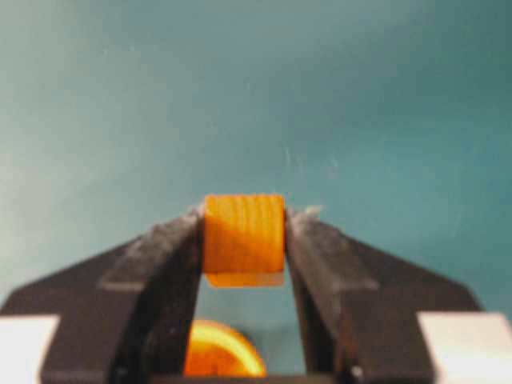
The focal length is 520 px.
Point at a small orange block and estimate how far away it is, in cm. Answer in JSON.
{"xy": [244, 224], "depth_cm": 13.8}
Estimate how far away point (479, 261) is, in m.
0.25
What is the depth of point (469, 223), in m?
0.26
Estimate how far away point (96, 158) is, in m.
0.26
